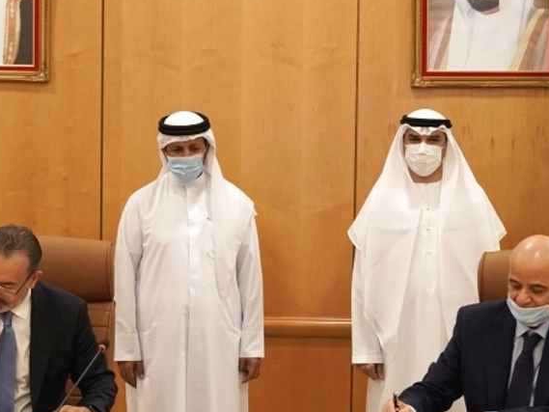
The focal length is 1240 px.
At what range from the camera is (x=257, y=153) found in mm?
5175

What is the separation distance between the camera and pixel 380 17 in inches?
202

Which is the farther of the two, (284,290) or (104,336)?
(284,290)

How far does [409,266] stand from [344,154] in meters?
0.71

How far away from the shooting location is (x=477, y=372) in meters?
3.48

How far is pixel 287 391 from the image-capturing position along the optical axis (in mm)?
5220

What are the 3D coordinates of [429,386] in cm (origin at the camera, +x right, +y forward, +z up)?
(44, 349, -51)

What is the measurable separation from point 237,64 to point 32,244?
1.96 meters

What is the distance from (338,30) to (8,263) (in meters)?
2.23

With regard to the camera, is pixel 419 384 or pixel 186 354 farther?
pixel 186 354

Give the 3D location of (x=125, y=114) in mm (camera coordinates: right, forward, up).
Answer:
(-626, 5195, 386)

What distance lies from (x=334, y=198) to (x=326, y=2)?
0.81 meters

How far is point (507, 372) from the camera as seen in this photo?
3.46m

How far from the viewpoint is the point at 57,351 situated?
352 cm

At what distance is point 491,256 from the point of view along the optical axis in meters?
3.77

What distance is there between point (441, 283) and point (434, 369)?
3.63ft

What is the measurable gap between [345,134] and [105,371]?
1.95 metres

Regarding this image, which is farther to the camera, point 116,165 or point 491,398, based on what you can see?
point 116,165

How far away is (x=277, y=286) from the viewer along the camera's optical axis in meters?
5.19

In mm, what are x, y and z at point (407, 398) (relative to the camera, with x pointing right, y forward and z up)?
(359, 3354, -518)

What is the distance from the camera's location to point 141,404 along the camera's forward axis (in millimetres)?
4592
